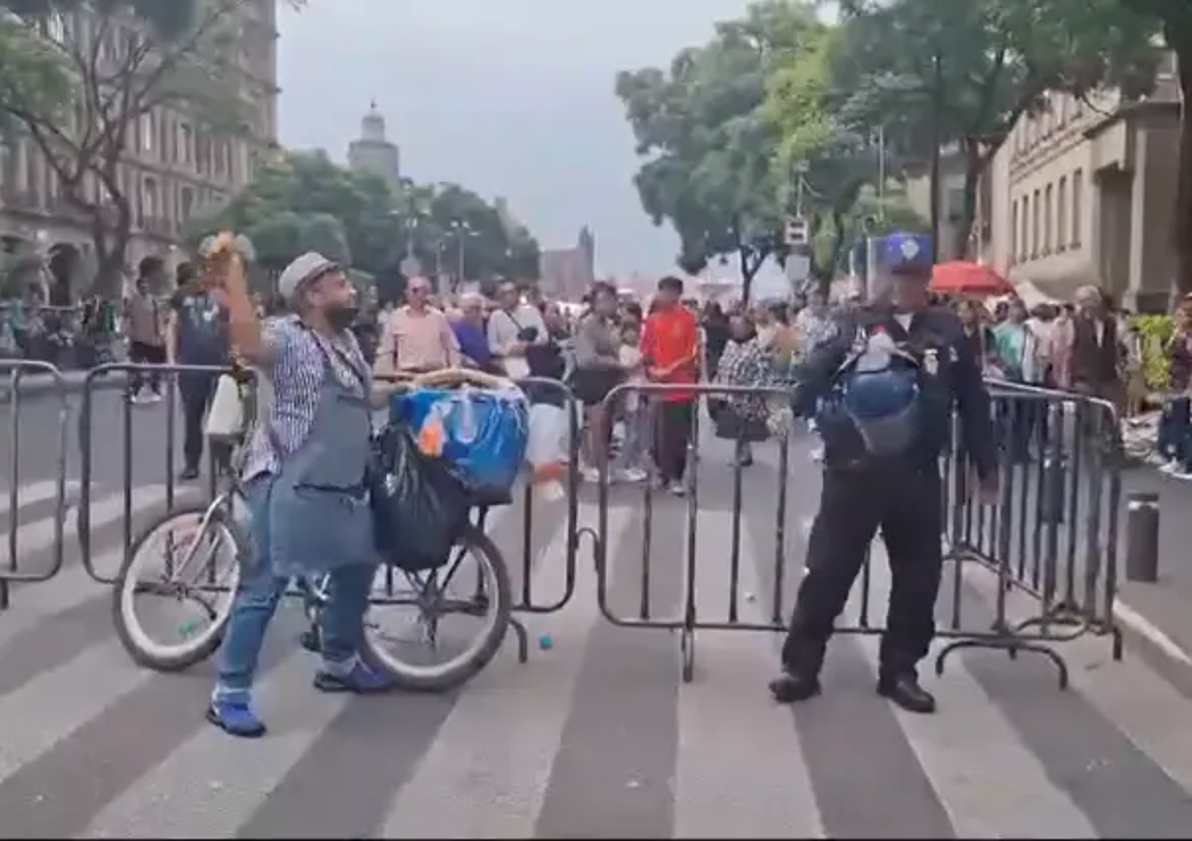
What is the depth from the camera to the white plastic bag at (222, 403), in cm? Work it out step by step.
Edges: (230, 375), (216, 440)
Physical span across the line of sight ~ 30.9 cm
Span in pixels = sqrt((230 - 216)**2 + (440 - 375)**2) = 66 px
Focal length ~ 1840 px
Depth = focal length * physical span / span in pixels = 1840 * 30.9 / 66 = 861.5 cm
